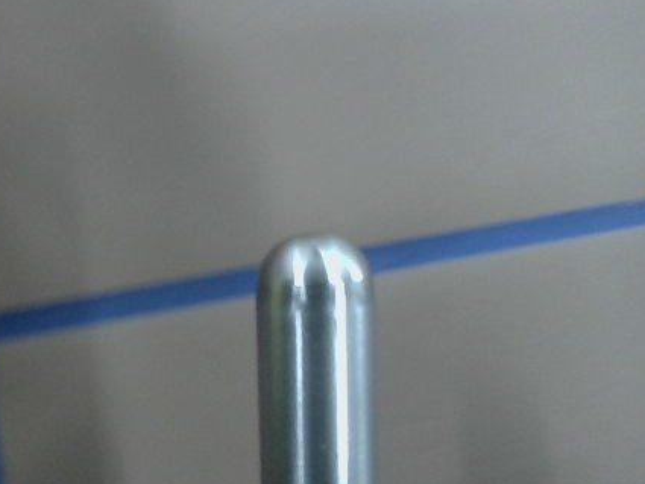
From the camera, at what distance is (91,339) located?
0.758 feet

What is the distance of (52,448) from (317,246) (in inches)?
5.51

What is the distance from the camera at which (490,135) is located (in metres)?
0.255

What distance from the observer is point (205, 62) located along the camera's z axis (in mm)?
236

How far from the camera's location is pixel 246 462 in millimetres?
242

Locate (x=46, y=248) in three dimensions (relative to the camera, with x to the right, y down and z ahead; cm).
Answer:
(-9.1, 0.2, 22.8)

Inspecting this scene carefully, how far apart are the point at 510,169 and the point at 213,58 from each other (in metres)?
0.112

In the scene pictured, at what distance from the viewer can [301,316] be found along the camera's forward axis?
13.5cm

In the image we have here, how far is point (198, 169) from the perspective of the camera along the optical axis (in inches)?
9.31

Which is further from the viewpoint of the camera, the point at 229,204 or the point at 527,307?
the point at 527,307

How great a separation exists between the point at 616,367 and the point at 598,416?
0.019 meters

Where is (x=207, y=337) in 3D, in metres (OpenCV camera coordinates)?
(-0.039, 0.032, 0.238)

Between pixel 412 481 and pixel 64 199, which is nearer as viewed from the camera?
pixel 64 199

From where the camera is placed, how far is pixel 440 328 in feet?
0.831

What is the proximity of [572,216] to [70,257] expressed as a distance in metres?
0.177

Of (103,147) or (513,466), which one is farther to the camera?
(513,466)

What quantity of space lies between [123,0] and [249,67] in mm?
48

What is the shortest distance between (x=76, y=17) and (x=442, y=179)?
13.7 centimetres

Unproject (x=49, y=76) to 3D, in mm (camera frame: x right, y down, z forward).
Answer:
(-91, -55, 226)

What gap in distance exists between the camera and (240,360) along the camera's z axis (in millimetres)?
240

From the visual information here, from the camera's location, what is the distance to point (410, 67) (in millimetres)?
249
